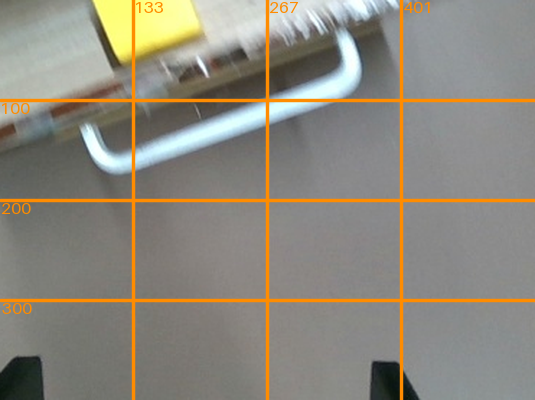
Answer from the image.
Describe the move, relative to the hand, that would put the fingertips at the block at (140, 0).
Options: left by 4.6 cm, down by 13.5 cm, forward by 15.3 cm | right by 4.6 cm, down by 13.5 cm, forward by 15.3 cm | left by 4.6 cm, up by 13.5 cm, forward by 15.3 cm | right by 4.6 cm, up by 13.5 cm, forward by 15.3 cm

left by 4.6 cm, up by 13.5 cm, forward by 15.3 cm

